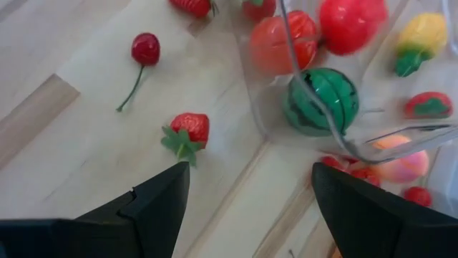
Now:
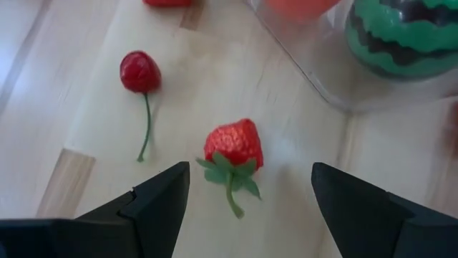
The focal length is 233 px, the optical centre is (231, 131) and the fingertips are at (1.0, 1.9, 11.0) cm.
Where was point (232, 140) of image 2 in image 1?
[194, 125]
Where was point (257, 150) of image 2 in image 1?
[206, 137]
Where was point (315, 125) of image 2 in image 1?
[243, 137]
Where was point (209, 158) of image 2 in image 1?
[176, 129]
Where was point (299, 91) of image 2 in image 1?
[243, 112]
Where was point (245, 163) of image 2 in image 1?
[197, 142]
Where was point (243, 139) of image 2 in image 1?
[201, 127]
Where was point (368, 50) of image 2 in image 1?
[289, 107]
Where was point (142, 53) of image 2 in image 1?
[155, 38]
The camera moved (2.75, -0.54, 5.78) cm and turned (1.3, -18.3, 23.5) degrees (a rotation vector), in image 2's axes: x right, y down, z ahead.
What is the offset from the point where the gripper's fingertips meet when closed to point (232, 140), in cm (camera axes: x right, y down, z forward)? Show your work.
Same point in image 1: (194, 125)
Lens distortion: small
Corrected for the turn = (194, 125) rotated by (-1.3, 18.3, -23.5) degrees = (269, 130)
Shift in x = 269 - 232 = 37 px
Pixels from centre = 269 - 231 = 38 px
Depth = (focal length * move right - pixels from centre * move ahead) / shift = (233 * 2.75 - 38 * 5.78) / 37 = (640.75 - 219.64) / 37 = 421.11 / 37 = 11.4 cm
Right of the camera = (x - centre x) * depth / focal length = (232 - 231) * 11.4 / 233 = 0.0 cm
Down from the camera = (y - centre y) * depth / focal length = (140 - 131) * 11.4 / 233 = 0.4 cm
Offset = (right, down, depth) - fingertips = (0.0, 0.4, 11.4) - (1.0, 1.9, 11.0) = (-1.0, -1.5, 0.4) cm
Between the fingers? maybe
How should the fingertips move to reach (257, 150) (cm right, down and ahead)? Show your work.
Same point in image 1: (206, 137)
Lens distortion: small
Corrected for the turn = (206, 137) rotated by (-1.3, 18.3, -23.5) degrees = (285, 137)
Shift in x = 285 - 257 = 28 px
Pixels from centre = 285 - 231 = 54 px
Depth = (focal length * move right - pixels from centre * move ahead) / shift = (233 * 2.75 - 54 * 5.78) / 28 = (640.75 - 312.12) / 28 = 328.63 / 28 = 11.7 cm
Right of the camera = (x - centre x) * depth / focal length = (257 - 231) * 11.7 / 233 = 1.3 cm
Down from the camera = (y - centre y) * depth / focal length = (150 - 131) * 11.7 / 233 = 1.0 cm
Offset = (right, down, depth) - fingertips = (1.3, 1.0, 11.7) - (1.0, 1.9, 11.0) = (0.3, -0.9, 0.7) cm
Between the fingers? maybe
